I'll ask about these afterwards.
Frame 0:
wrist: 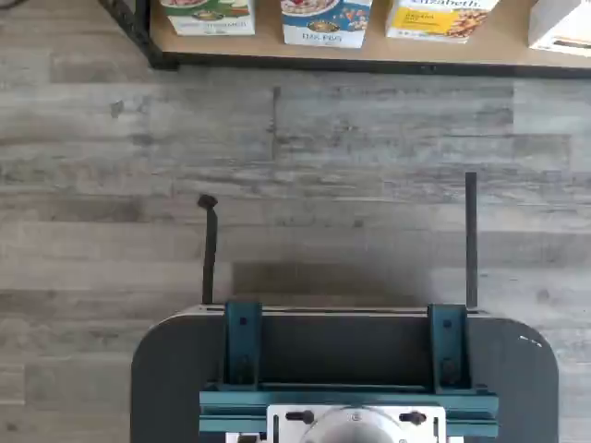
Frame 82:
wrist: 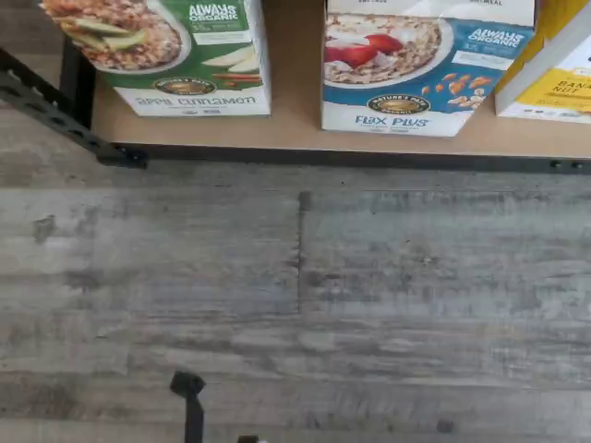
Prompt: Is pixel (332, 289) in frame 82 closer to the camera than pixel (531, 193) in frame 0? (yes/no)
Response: yes

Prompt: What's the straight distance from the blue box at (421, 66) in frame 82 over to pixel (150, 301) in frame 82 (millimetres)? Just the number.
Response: 379

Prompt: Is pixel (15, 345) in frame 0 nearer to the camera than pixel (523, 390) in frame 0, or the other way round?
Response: pixel (523, 390) in frame 0

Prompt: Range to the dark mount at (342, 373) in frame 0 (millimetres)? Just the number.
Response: 663

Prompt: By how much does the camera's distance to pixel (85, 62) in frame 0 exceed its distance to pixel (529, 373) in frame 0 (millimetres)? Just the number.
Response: 339

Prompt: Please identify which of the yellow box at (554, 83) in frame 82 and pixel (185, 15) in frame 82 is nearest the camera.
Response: pixel (185, 15) in frame 82

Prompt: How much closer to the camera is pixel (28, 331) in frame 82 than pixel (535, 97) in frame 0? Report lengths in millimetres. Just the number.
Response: 379

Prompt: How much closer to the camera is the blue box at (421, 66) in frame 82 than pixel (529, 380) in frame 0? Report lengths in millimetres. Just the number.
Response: 279

